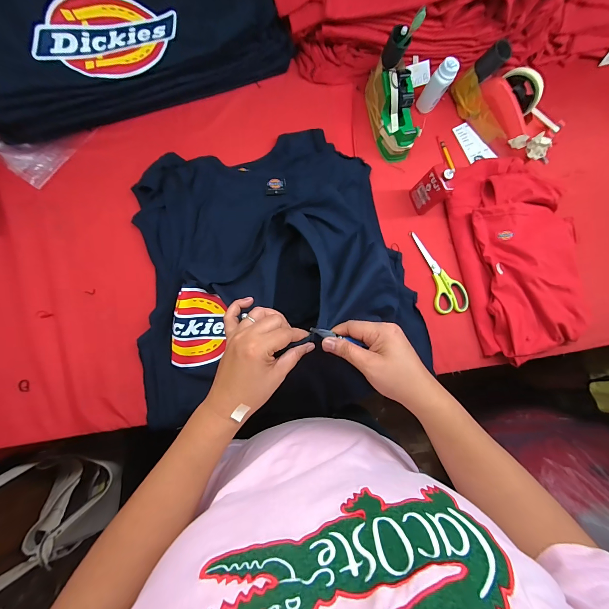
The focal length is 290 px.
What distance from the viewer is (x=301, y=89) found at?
0.604m

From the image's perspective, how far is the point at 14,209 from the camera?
1.664 feet

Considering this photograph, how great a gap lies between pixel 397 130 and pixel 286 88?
24.7 centimetres

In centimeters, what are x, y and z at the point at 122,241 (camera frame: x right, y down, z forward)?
(-32.8, -11.4, 52.2)

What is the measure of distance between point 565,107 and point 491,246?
0.463 m

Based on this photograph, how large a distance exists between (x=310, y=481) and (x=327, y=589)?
0.287 feet

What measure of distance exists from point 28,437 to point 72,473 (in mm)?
263

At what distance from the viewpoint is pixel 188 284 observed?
1.538 feet

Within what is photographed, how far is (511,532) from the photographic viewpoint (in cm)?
29.1

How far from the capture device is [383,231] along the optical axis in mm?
610

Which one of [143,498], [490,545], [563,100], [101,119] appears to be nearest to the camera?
[490,545]

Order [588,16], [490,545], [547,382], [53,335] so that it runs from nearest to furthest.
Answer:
[490,545] → [53,335] → [588,16] → [547,382]

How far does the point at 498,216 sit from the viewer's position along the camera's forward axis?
22.92 inches

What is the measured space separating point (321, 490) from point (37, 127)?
2.316 feet

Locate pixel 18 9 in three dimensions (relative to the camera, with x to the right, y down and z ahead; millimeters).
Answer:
(-431, -444, 435)

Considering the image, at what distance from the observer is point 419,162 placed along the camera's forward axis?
0.630 m

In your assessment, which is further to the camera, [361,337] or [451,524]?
[361,337]

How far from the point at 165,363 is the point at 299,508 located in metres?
0.348

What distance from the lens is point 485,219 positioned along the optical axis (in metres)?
0.592

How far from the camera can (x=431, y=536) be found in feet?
0.678

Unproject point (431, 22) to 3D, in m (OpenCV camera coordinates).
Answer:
(0.254, -0.562, 0.577)

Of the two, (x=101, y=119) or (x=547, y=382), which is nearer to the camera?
(x=101, y=119)

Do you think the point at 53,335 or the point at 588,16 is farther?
the point at 588,16
